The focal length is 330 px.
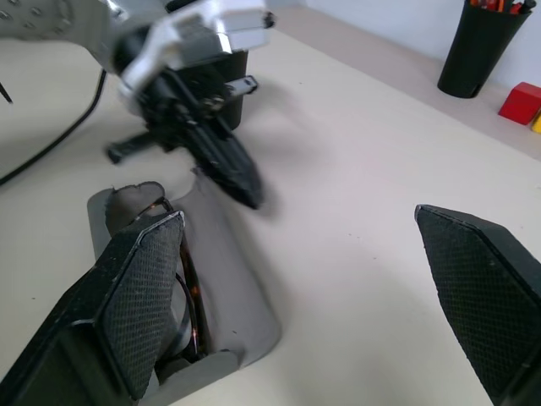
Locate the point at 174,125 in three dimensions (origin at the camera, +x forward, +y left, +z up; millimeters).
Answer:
(216, 60, 50)

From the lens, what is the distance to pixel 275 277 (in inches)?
9.06

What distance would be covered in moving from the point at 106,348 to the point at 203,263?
0.176 meters

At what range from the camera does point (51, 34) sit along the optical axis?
22.1cm

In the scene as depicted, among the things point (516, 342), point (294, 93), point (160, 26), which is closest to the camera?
point (516, 342)

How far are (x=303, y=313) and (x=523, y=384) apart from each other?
0.516 feet

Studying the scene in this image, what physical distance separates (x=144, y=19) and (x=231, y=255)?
169 millimetres

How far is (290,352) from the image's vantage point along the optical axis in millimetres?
193

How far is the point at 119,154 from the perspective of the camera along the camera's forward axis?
0.234 m

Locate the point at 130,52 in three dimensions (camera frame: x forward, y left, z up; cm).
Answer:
(21.8, 9.0, 9.9)

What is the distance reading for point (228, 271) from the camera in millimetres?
231

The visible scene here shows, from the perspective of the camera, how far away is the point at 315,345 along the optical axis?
0.196 m

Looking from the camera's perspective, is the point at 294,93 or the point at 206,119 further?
the point at 294,93

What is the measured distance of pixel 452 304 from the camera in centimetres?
8.2

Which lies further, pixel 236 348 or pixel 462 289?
pixel 236 348

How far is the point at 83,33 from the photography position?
0.222 meters

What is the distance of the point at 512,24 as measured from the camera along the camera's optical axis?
1.350 ft

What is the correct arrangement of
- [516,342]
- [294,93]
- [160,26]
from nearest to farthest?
[516,342], [160,26], [294,93]

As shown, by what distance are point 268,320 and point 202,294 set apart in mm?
46

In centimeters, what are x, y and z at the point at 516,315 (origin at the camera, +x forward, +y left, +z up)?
(6.1, -4.6, -2.1)

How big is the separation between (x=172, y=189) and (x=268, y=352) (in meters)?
0.158

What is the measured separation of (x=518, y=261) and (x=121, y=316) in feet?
0.254
